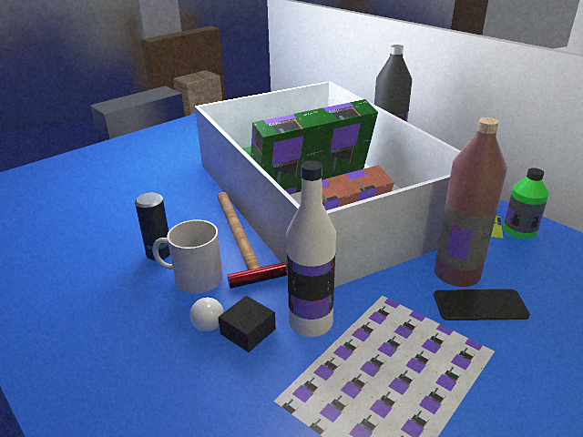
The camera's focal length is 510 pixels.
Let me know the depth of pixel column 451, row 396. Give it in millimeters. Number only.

741

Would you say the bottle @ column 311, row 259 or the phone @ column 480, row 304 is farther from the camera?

phone

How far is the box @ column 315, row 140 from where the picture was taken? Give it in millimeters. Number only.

1146

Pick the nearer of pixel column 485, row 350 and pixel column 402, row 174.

pixel column 485, row 350

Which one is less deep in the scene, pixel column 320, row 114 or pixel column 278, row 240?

pixel column 278, row 240

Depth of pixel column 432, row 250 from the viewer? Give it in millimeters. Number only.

1036

